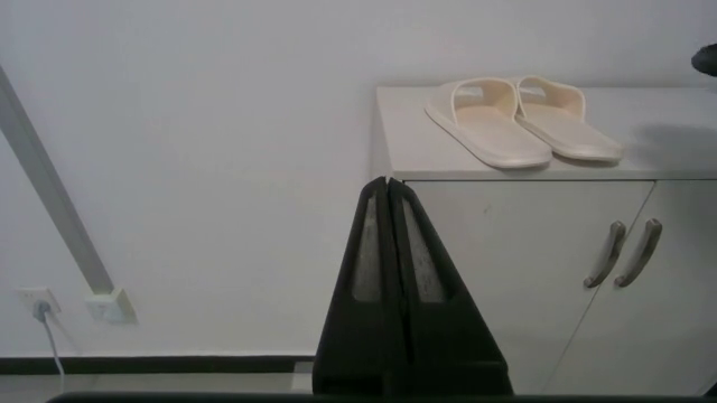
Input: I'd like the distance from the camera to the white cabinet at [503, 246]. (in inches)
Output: 11.3 inches
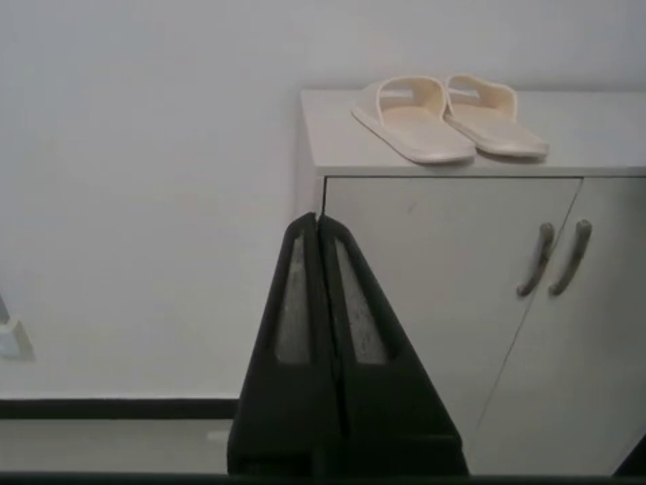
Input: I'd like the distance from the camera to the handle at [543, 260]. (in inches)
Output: 14.3 inches
